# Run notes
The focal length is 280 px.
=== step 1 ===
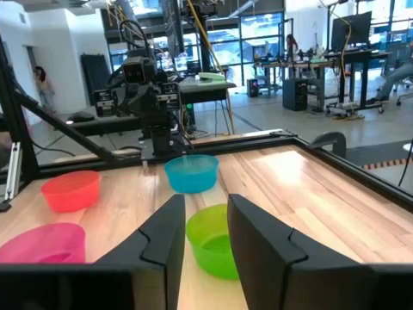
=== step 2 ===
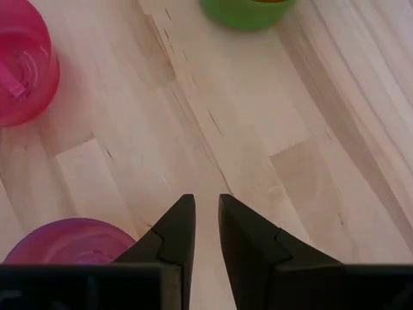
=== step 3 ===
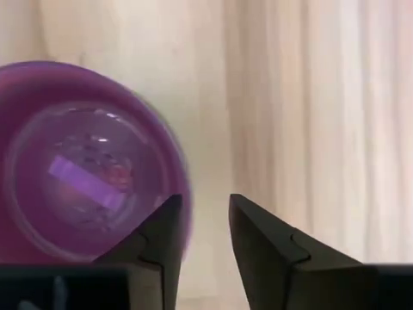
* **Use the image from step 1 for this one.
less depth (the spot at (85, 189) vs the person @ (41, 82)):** The spot at (85, 189)
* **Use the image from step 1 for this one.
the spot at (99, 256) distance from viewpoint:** 0.39 m
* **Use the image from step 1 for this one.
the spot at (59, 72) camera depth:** 5.29 m
